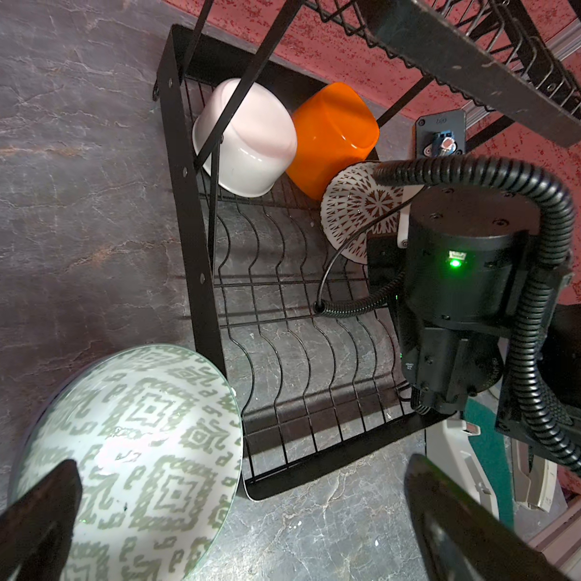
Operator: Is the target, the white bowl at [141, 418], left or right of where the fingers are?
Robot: left
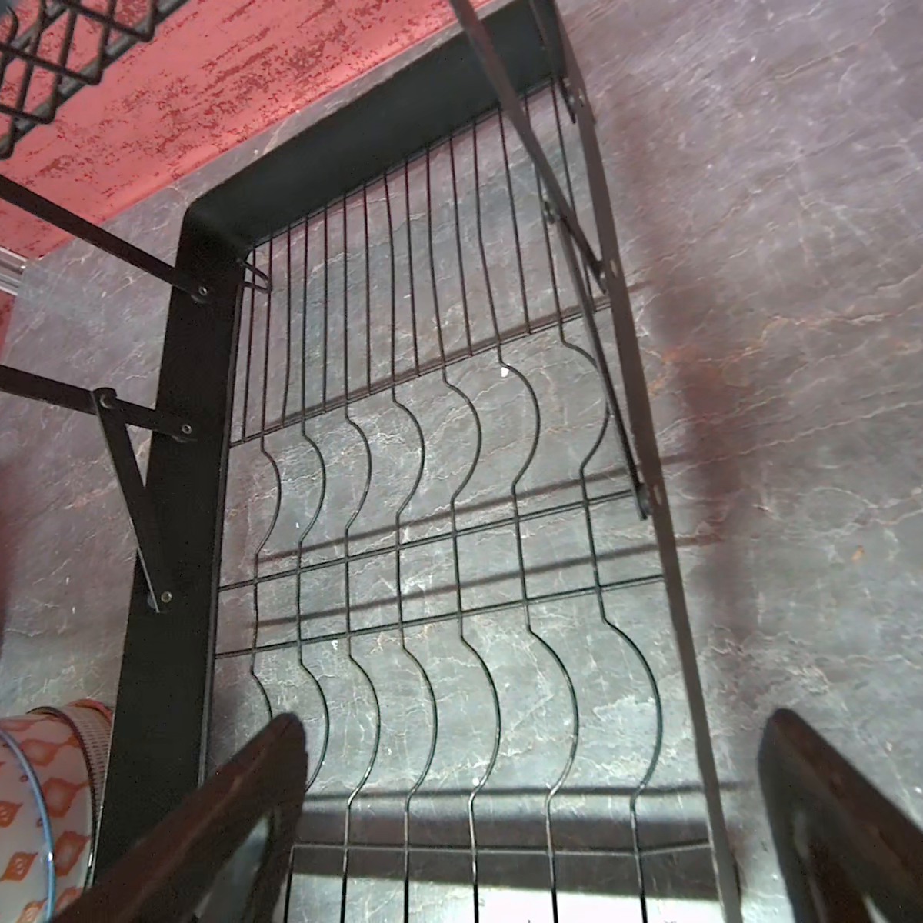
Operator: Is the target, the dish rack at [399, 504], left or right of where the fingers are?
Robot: left
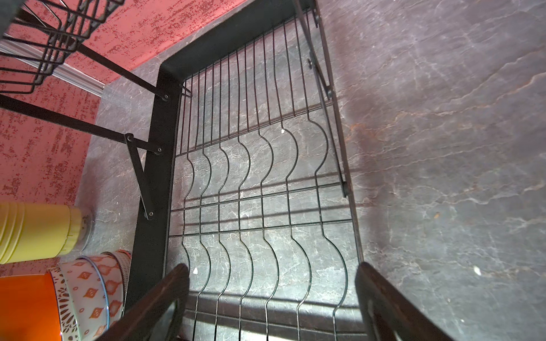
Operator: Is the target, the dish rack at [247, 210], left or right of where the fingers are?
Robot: left
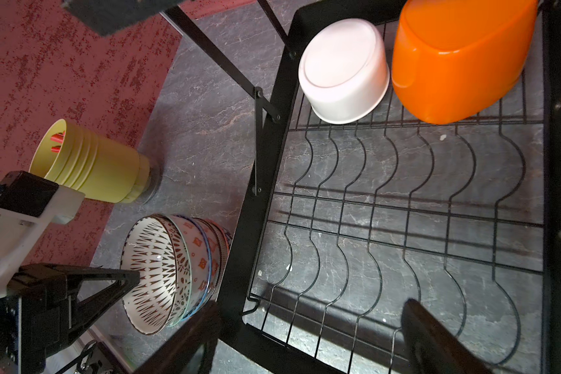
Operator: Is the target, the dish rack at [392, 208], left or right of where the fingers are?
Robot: right
